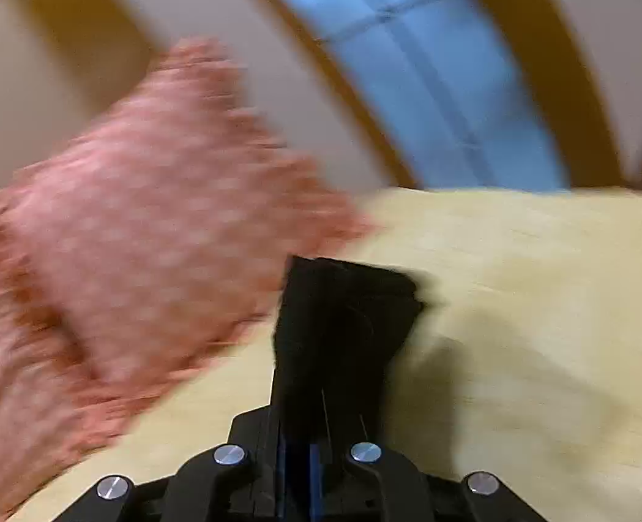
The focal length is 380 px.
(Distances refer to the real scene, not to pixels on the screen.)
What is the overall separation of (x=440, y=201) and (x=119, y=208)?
383mm

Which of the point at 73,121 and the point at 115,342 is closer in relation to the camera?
the point at 115,342

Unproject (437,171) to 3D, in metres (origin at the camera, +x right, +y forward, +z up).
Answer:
(0.371, 1.134, 0.285)

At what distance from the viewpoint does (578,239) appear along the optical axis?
0.216m

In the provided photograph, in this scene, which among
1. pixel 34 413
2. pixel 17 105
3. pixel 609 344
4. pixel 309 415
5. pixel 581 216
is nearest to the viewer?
pixel 309 415

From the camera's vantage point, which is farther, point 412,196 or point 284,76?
point 284,76

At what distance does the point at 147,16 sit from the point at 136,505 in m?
0.718

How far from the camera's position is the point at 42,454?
405 mm

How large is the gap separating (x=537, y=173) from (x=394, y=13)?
806 millimetres

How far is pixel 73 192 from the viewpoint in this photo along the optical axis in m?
0.417

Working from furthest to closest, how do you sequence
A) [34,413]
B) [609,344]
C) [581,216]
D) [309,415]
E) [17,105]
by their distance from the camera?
1. [17,105]
2. [34,413]
3. [581,216]
4. [609,344]
5. [309,415]

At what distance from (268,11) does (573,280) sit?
0.663 metres

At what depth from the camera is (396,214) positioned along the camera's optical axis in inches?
17.60

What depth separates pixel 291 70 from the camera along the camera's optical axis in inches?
24.39

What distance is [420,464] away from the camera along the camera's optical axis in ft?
0.532

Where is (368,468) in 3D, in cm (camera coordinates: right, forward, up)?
(1.0, 6.9, -4.2)

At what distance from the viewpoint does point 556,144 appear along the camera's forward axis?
127.8 centimetres

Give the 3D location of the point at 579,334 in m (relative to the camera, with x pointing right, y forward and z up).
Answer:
(0.137, 0.162, -0.036)

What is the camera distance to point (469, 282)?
261 millimetres

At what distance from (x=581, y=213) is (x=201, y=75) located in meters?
0.526

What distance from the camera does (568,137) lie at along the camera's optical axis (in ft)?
3.970

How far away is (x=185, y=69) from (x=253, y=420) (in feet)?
1.781
